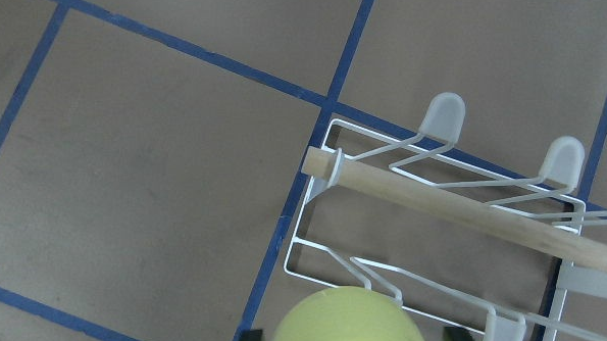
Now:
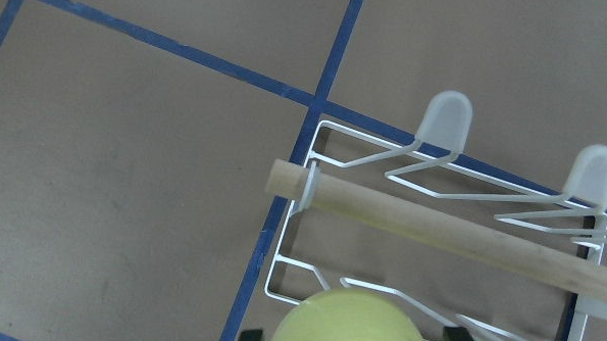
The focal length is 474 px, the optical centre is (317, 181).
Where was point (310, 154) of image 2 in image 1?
[323, 149]
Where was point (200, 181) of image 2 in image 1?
[226, 172]
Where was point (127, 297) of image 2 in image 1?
[161, 275]
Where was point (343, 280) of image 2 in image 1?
[353, 259]
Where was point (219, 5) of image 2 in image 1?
[242, 17]
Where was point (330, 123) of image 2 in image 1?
[340, 121]
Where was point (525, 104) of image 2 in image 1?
[512, 105]
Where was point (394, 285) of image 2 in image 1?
[397, 264]
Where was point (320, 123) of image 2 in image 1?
[332, 121]
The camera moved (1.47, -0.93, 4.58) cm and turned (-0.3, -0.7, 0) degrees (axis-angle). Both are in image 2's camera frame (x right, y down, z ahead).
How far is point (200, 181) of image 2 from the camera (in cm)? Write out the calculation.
Match in image 1: (226, 172)
Lens distortion: small
Without the rotation = (226, 172) rotated by (0.3, 0.7, 0) degrees = (232, 170)
Parallax in x = 232 - 200 = 32 px
Pixels from centre = 232 - 317 = -85 px
Depth = (focal length × move right - pixels from centre × move ahead) / parallax = (474 × 1.47 - (-85) × 4.58) / 32 = (696.78 - (-389.3)) / 32 = 1086.08 / 32 = 33.9 cm
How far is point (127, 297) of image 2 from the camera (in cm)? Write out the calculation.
Match in image 1: (161, 275)
Lens distortion: small
Without the rotation = (161, 275) rotated by (0.3, 0.7, 0) degrees = (168, 272)
Parallax in x = 168 - 127 = 41 px
Pixels from centre = 168 - 317 = -149 px
Depth = (focal length × move right - pixels from centre × move ahead) / parallax = (474 × 1.47 - (-149) × 4.58) / 41 = (696.78 - (-682.42)) / 41 = 1379.2 / 41 = 33.6 cm
